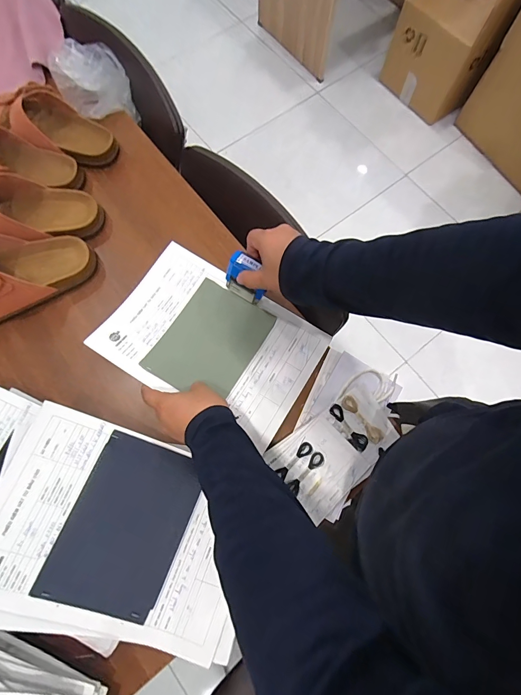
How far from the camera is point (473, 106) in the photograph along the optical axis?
1.345 metres

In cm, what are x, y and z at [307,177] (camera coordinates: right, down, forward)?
(20.4, -73.5, 151.4)

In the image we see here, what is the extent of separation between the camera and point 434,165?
4.846 ft

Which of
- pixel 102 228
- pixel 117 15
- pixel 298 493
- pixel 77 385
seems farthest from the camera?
pixel 117 15

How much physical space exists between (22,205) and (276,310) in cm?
43.5

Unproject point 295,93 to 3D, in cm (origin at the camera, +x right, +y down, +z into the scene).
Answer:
(15.7, -113.7, 157.1)

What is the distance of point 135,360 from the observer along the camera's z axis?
49.3 cm

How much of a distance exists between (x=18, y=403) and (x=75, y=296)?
0.570 ft

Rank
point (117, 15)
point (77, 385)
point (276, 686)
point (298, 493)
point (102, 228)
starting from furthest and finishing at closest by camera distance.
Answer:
point (117, 15) → point (102, 228) → point (77, 385) → point (298, 493) → point (276, 686)

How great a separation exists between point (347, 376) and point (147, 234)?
0.385 m

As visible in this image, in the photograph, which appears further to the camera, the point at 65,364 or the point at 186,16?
the point at 186,16

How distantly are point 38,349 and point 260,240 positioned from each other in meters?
0.362

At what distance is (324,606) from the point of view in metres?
0.219

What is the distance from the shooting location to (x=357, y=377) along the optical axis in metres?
0.496

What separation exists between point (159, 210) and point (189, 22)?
1.515 meters

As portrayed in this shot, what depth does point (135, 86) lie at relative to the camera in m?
0.624

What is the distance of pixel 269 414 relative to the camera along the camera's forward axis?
1.586ft

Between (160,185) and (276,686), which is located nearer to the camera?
(276,686)

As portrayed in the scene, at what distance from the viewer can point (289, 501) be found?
12.06 inches

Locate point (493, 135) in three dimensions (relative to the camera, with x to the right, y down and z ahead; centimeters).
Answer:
(93.6, -84.8, 140.3)

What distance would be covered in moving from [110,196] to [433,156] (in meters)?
1.438

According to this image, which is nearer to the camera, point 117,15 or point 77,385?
point 77,385

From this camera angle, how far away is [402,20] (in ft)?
4.393
